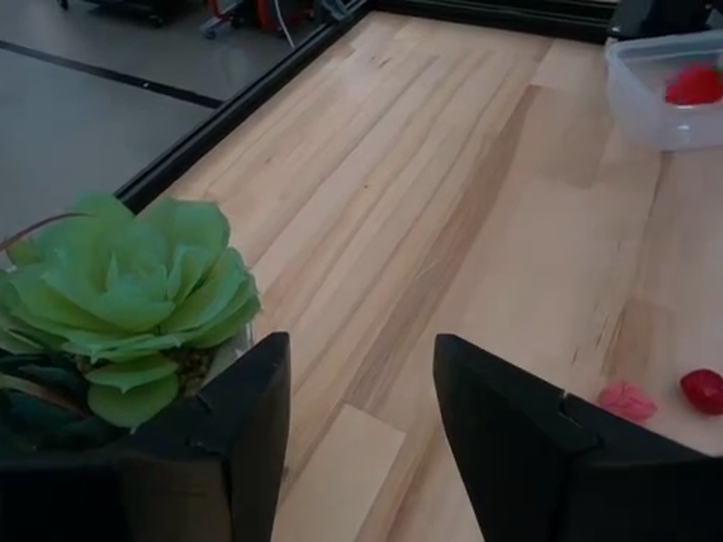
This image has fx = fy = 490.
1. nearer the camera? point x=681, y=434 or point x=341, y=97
Point x=681, y=434.
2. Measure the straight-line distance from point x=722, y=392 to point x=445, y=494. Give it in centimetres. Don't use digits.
Seventeen centimetres.
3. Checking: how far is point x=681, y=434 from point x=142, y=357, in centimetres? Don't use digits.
Twenty-nine centimetres.
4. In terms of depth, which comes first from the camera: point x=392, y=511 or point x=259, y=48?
Point x=392, y=511.
